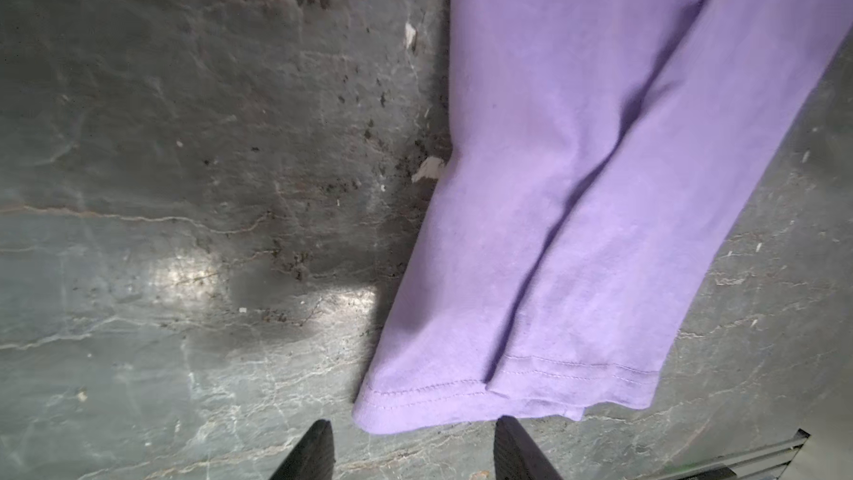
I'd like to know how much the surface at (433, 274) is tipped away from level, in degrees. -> 8 degrees
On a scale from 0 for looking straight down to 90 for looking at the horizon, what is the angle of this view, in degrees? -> 29 degrees
